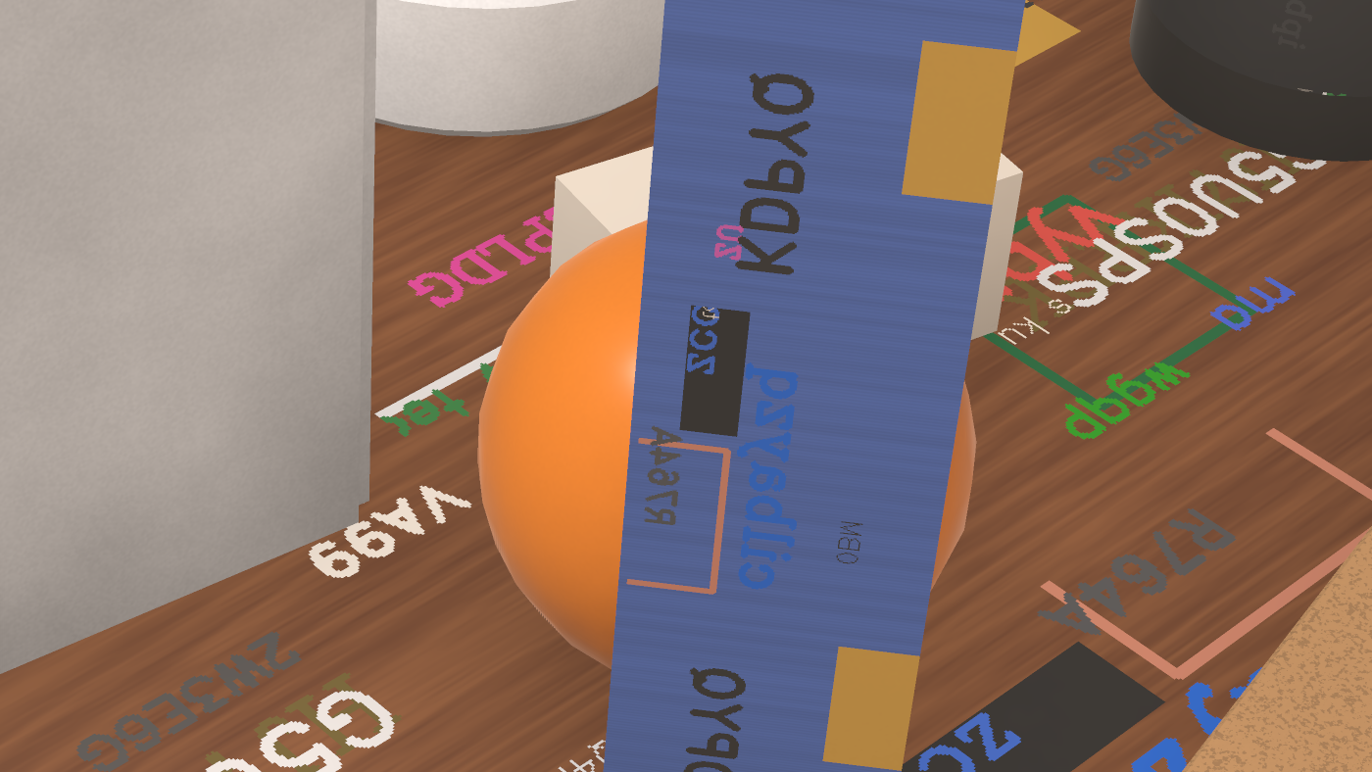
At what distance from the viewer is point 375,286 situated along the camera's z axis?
588 mm

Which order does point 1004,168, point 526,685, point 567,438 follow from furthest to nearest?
1. point 1004,168
2. point 526,685
3. point 567,438

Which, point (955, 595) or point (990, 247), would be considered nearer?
point (955, 595)

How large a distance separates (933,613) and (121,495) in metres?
0.129

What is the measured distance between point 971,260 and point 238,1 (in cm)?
13.3

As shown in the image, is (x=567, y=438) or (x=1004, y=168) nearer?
(x=567, y=438)

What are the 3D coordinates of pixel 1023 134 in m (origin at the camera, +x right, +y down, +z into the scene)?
(0.064, -0.048, 0.638)

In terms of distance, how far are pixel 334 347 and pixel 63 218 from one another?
2.41 inches

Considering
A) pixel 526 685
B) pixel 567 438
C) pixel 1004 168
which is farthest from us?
pixel 1004 168

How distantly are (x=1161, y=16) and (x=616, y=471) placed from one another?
21.5 centimetres

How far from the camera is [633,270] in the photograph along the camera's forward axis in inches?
19.15

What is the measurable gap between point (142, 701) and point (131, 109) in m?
0.097

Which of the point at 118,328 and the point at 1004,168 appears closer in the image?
the point at 118,328

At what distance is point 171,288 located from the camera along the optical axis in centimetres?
48.5

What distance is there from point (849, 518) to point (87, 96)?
126 mm

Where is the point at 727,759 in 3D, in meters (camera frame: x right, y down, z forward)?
(0.005, 0.048, 0.431)

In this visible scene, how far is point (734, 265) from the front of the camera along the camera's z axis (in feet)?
1.248

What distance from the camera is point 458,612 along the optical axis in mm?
525

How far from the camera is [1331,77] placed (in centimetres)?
62.6

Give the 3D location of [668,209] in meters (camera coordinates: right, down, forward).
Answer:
(-0.002, -0.020, 0.376)

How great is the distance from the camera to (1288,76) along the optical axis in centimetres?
62.8

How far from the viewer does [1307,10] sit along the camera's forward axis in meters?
0.619

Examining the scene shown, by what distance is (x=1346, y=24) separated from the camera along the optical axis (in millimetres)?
619
